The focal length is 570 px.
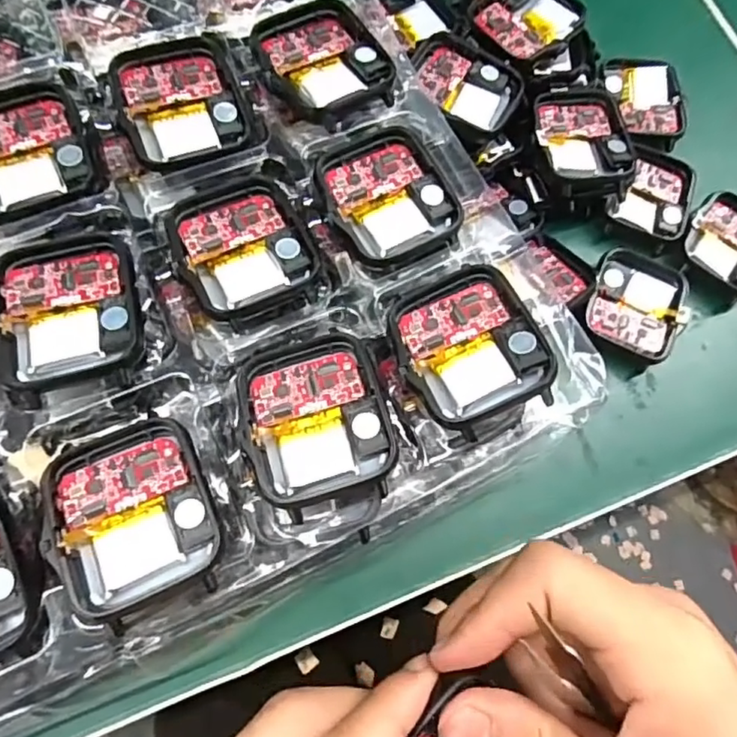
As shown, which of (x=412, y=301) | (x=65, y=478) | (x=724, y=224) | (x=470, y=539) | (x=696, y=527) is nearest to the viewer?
(x=65, y=478)

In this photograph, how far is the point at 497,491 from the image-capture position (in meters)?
0.213

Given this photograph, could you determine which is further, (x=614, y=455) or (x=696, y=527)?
(x=696, y=527)

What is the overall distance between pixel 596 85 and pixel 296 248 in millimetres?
164

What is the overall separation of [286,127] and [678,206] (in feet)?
0.552

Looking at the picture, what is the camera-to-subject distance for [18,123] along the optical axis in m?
0.178

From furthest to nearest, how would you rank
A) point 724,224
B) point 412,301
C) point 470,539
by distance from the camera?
point 724,224 → point 470,539 → point 412,301

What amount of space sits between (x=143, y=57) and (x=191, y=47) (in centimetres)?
1.6

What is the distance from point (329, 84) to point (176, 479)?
0.438 feet

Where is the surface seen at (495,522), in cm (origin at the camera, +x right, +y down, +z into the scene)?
(4.7, 5.7, 21.0)

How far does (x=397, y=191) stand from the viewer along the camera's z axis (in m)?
0.184

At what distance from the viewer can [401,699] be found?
162mm

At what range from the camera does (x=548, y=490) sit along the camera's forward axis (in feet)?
0.699

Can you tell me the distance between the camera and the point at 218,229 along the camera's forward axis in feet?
0.566

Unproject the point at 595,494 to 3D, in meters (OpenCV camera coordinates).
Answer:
(0.085, 0.047, 0.214)

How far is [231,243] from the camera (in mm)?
171

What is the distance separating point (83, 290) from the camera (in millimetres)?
159

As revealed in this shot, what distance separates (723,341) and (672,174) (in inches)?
2.97

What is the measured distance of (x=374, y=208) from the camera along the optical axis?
18.2cm

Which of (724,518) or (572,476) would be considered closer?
(572,476)

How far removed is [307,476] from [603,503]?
0.124m

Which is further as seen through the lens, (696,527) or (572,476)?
(696,527)

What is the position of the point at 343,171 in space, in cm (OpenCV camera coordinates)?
(-0.8, -6.3, 18.4)
